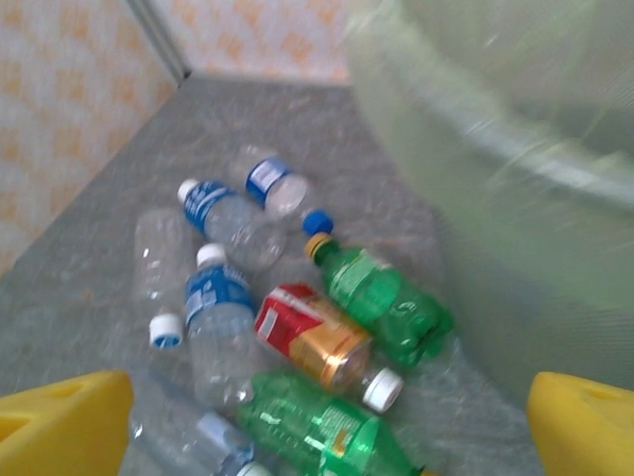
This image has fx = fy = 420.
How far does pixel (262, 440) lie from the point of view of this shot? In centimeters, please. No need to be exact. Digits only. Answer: 32
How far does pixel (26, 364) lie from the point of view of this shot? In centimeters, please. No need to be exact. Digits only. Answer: 48
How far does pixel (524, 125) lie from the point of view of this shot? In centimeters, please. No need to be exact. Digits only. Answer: 11
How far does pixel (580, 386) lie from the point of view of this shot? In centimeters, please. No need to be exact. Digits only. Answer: 8
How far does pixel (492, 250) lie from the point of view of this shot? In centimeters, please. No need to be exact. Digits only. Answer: 14
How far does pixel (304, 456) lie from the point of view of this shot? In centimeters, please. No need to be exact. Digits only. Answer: 30
